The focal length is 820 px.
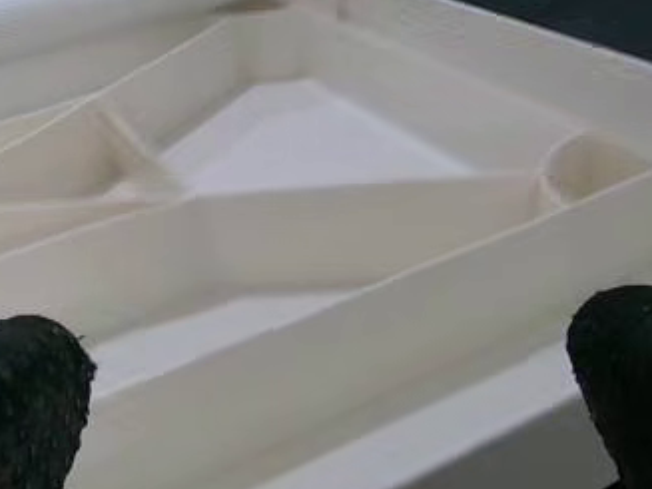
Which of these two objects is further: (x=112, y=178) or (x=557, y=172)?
(x=112, y=178)

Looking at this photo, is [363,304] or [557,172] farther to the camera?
[557,172]

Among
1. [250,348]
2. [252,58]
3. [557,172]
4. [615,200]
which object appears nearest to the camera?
[250,348]

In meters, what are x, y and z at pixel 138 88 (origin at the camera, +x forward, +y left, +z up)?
(0.315, 0.074, 0.061)

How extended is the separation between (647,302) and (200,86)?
279 millimetres

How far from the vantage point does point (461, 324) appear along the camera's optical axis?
0.19 m

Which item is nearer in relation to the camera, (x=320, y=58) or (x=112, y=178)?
(x=112, y=178)

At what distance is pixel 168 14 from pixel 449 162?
138mm

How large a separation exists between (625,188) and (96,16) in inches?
8.78

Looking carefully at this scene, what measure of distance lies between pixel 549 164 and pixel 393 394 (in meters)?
0.10

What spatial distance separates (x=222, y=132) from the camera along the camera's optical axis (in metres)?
0.34

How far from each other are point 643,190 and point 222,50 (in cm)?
20.8

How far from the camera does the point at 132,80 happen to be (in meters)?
0.31

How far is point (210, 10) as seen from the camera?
1.173 ft

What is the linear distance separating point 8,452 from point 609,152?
0.756 ft

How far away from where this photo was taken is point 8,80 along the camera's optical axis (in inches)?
12.58

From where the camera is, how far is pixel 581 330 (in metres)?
0.10

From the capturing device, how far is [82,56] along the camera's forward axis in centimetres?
33.2

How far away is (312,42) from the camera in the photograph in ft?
1.23

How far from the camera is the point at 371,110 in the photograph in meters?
0.35

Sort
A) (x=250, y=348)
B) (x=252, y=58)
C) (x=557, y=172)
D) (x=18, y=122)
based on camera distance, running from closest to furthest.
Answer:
(x=250, y=348) → (x=557, y=172) → (x=18, y=122) → (x=252, y=58)

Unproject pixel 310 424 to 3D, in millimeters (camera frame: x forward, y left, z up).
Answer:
(177, 4, -40)

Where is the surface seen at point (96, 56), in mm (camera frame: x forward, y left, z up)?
(335, 97, 79)
